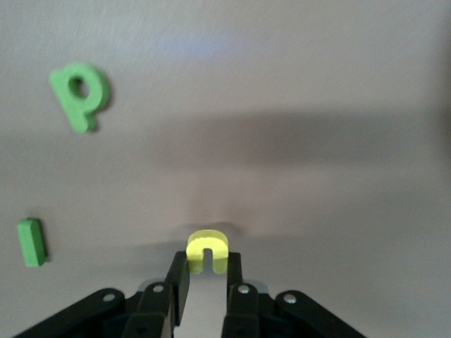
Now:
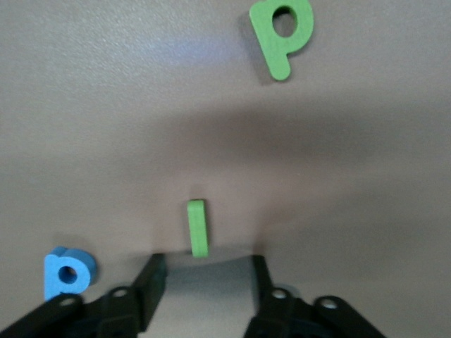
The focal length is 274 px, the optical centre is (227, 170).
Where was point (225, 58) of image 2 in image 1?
[44, 109]
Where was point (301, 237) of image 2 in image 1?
[122, 257]
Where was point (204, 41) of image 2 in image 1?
[25, 93]
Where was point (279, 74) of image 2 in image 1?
[79, 129]
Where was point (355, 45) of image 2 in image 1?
[149, 108]
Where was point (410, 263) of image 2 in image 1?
[216, 286]
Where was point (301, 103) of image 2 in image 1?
[110, 150]
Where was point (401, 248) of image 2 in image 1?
[207, 273]
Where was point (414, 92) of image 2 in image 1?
[202, 149]
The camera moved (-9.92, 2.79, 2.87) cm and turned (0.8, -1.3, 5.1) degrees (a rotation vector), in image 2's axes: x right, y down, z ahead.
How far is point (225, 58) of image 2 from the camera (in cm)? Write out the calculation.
In image 1: (44, 109)
Lens distortion: small
Corrected for the turn = (44, 109) rotated by (-0.8, 1.3, -5.1) degrees = (49, 130)
Shift in x = 49 - 225 = -176 px
Pixels from centre = 49 - 227 = -178 px
Depth = (focal length · move right - pixels from centre · move ahead) / shift = (274 · (-9.92) - (-178) · 2.87) / (-176) = (-2718.08 - (-510.86)) / (-176) = -2207.22 / (-176) = 12.5 cm
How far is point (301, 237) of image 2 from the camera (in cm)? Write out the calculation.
In image 1: (122, 257)
Lens distortion: small
Corrected for the turn = (122, 257) rotated by (-0.8, 1.3, -5.1) degrees = (137, 269)
Shift in x = 137 - 301 = -164 px
Pixels from centre = 137 - 227 = -90 px
Depth = (focal length · move right - pixels from centre · move ahead) / shift = (274 · (-9.92) - (-90) · 2.87) / (-164) = (-2718.08 - (-258.3)) / (-164) = -2459.78 / (-164) = 15.0 cm
